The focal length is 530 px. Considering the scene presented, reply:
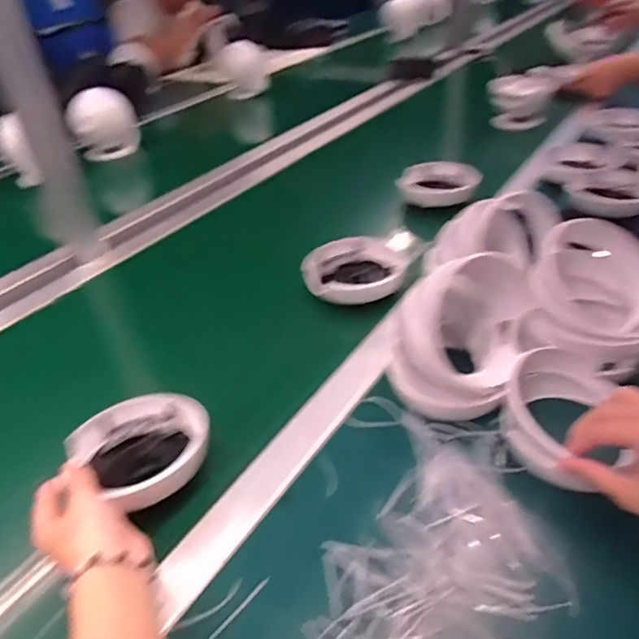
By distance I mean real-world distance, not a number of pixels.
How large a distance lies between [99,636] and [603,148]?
1028 millimetres

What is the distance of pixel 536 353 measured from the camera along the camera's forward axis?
0.474 metres

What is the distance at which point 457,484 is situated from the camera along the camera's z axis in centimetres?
43.2

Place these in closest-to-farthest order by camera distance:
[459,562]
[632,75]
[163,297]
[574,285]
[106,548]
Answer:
1. [106,548]
2. [459,562]
3. [574,285]
4. [163,297]
5. [632,75]

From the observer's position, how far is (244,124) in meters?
1.546

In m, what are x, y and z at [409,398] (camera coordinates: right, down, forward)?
(0.083, 0.073, 0.489)

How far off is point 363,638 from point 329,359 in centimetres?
58.7

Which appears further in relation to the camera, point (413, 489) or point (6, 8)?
point (6, 8)

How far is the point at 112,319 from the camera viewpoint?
861 mm

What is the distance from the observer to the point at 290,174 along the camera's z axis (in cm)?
115.5

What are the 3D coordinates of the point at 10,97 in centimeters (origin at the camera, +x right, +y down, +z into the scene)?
(-38.9, -27.9, 67.0)

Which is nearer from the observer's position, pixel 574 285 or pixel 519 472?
pixel 519 472

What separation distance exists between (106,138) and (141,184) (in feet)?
0.776

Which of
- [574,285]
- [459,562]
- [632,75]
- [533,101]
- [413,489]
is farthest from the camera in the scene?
[632,75]

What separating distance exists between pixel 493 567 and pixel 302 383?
594 mm

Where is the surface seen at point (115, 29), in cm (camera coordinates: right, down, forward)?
(-80.0, -113.4, 207.8)

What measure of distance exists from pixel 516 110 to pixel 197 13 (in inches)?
53.13

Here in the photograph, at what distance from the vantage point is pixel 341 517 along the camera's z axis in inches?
16.33

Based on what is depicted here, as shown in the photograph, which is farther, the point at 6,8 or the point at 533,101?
the point at 533,101

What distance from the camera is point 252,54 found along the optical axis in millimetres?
1433

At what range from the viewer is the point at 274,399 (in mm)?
961

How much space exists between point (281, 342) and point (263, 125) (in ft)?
2.818

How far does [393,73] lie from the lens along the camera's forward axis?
1.575 m
